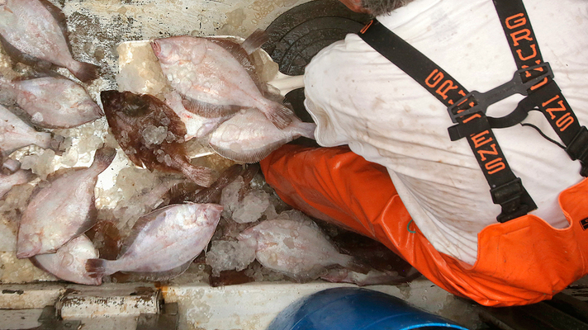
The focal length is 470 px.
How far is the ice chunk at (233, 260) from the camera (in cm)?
271.5
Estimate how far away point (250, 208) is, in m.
2.82
